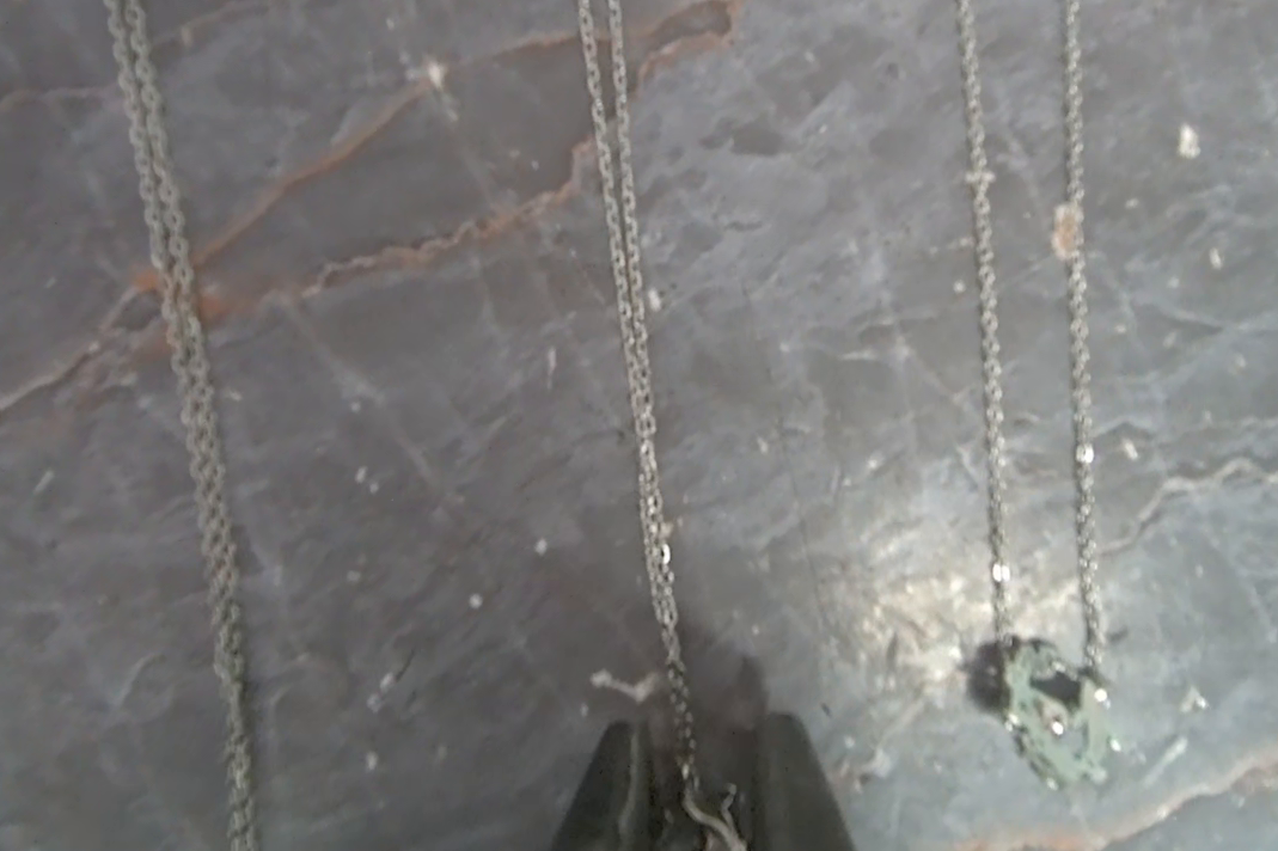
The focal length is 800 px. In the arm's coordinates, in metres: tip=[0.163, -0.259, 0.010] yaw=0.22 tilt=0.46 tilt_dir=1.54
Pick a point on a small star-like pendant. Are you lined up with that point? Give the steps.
Small star-like pendant: pixel (1052, 697)
Where the gripper would land: (682, 761)
Gap right in the picture ≈ 0.047 m
Gap up in the picture ≈ 0.005 m
Picture right, in the arm's axes = (cos(yaw), sin(yaw)) = (cos(0.22), sin(0.22)) = (0.976, 0.218)
Picture up, in the arm's axes = (-sin(yaw), cos(yaw)) = (-0.218, 0.976)
Move = gap right × picture right + gap up × picture up = 0.047 × (0.976, 0.218) + 0.005 × (-0.218, 0.976) = (0.045, 0.015) m
Goal = tip + move = (0.163, -0.259) + (0.045, 0.015) = (0.208, -0.244) m
Length of the move = √(0.045² + 0.015²) = 0.047 m
Lined up (within 0.02 m)? 0.047 ≥ 0.02, so no
